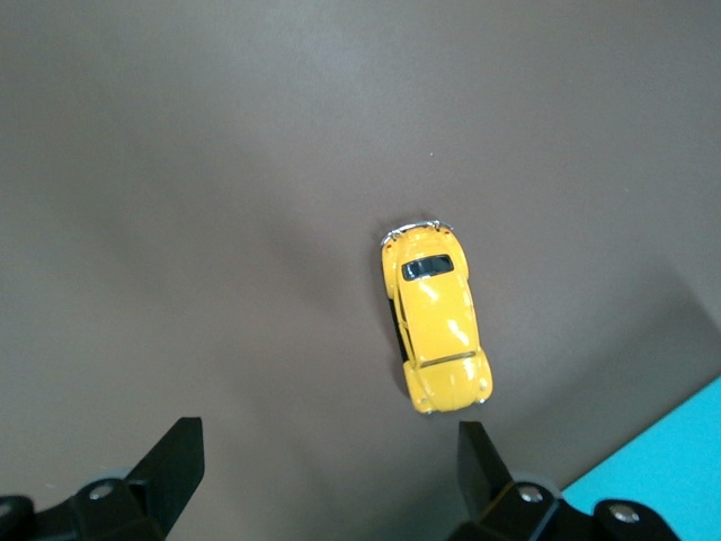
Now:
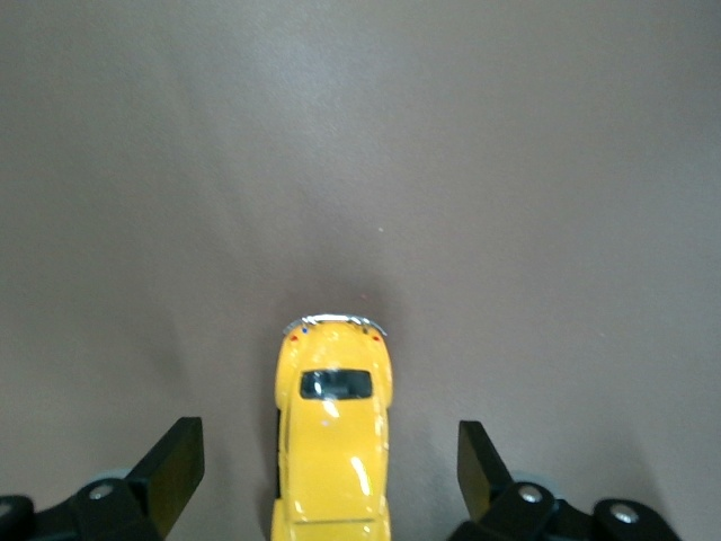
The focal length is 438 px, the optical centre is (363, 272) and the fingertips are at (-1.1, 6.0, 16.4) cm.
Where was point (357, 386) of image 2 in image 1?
[441, 265]
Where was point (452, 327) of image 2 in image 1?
[501, 212]
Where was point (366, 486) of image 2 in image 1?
[463, 330]
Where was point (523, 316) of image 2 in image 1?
[557, 191]
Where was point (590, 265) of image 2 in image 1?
[605, 137]
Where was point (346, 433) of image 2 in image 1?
[440, 297]
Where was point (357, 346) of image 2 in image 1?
[435, 240]
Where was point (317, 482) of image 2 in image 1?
[428, 334]
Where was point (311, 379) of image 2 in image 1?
[408, 268]
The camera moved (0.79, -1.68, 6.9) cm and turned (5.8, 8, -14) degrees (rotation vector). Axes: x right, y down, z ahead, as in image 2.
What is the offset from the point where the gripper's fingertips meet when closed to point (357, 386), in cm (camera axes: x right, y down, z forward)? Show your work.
Same point in image 1: (441, 265)
Lens distortion: small
Corrected for the turn = (441, 265) rotated by (-5.8, -8, 14) degrees = (374, 320)
Shift in y = 320 - 386 = -66 px
Pixels from centre = 320 - 272 = 48 px
Depth = (focal length * move down - pixels from centre * move ahead) / shift = (438 * (-1.68) - 48 * 6.9) / (-66) = (-735.84 - 331.2) / (-66) = -1067.04 / (-66) = 16.2 cm
Right of the camera = (x - centre x) * depth / focal length = (357 - 363) * 16.2 / 438 = -0.2 cm
Down from the camera = (y - centre y) * depth / focal length = (386 - 272) * 16.2 / 438 = 4.2 cm
From the fingertips = (right, down, depth) - fingertips = (-0.2, 4.2, 16.2) - (-1.1, 6.0, 16.4) = (0.9, -1.8, -0.2) cm
Between the fingers? maybe
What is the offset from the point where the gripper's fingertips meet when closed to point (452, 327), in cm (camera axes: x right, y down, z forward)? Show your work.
Same point in image 1: (501, 212)
Lens distortion: small
Corrected for the turn = (501, 212) rotated by (-5.8, -8, 14) degrees = (441, 284)
Shift in y = 284 - 327 = -43 px
Pixels from centre = 284 - 272 = 12 px
Depth = (focal length * move down - pixels from centre * move ahead) / shift = (438 * (-1.68) - 12 * 6.9) / (-43) = (-735.84 - 82.8) / (-43) = -818.64 / (-43) = 19.0 cm
Right of the camera = (x - centre x) * depth / focal length = (452 - 363) * 19.0 / 438 = 3.9 cm
Down from the camera = (y - centre y) * depth / focal length = (327 - 272) * 19.0 / 438 = 2.4 cm
From the fingertips = (right, down, depth) - fingertips = (3.9, 2.4, 19.0) - (-1.1, 6.0, 16.4) = (5.0, -3.6, 2.6) cm
Between the fingers? no
